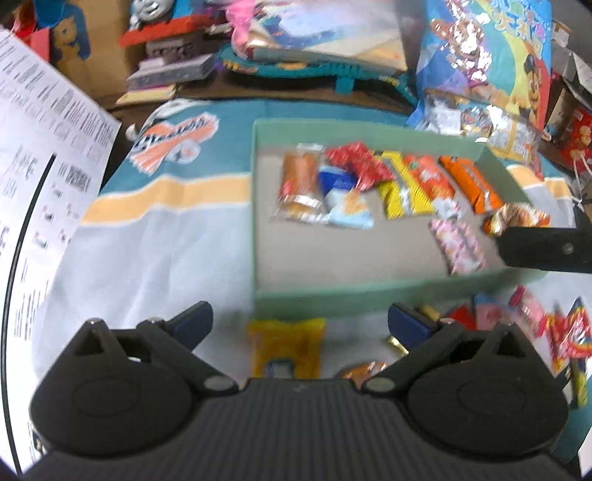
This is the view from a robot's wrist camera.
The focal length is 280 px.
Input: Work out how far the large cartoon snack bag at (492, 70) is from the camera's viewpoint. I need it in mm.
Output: 363 mm
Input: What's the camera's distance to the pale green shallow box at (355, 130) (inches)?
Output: 13.7 in
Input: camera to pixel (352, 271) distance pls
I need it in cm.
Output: 26.3 cm
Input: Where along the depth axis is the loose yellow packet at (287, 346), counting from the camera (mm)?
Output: 199 mm
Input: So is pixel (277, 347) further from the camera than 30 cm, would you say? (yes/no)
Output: no
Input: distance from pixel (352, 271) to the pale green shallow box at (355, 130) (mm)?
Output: 199 mm
